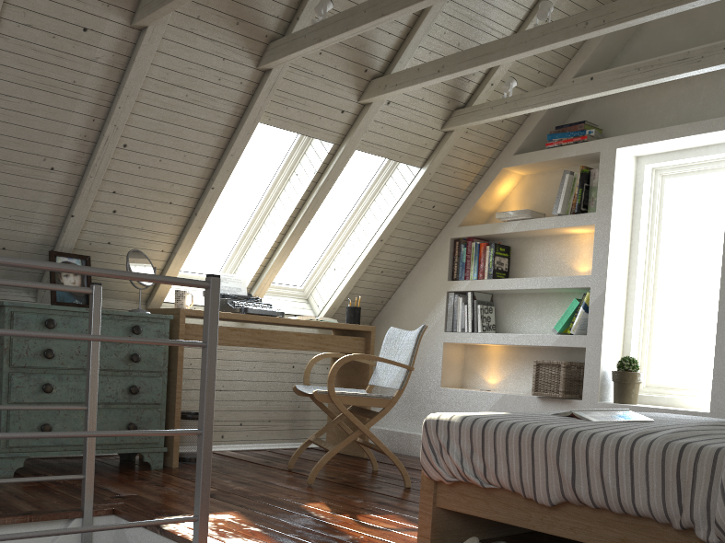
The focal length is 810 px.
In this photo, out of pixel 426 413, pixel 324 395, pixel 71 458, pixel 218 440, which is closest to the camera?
pixel 324 395

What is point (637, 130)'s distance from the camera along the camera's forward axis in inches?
178

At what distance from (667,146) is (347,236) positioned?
1.91 meters

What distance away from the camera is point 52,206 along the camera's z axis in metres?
3.83

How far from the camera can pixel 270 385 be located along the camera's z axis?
199 inches

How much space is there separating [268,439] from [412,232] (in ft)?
5.17

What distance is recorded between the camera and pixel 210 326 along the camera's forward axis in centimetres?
229

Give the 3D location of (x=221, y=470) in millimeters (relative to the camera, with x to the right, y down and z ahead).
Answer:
(-711, 997, 3980)

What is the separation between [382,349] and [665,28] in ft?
7.31

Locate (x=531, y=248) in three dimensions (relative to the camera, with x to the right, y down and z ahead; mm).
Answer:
(1010, -130, 4935)

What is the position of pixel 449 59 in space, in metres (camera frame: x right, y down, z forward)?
(0.38, -0.92, 3.75)

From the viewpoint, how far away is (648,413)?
10.4 feet

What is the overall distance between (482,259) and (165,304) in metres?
1.89

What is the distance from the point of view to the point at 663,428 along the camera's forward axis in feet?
7.26

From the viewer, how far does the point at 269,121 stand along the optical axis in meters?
4.04

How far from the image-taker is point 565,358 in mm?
4646

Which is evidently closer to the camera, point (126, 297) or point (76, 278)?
point (76, 278)

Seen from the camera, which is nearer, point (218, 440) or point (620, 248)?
point (620, 248)

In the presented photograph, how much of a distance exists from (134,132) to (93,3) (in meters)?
0.61

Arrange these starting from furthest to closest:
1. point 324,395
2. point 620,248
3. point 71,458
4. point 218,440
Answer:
1. point 218,440
2. point 620,248
3. point 71,458
4. point 324,395

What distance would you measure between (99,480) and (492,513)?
1897 mm

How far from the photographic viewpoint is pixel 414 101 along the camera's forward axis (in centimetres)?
436

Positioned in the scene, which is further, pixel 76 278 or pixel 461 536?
pixel 76 278
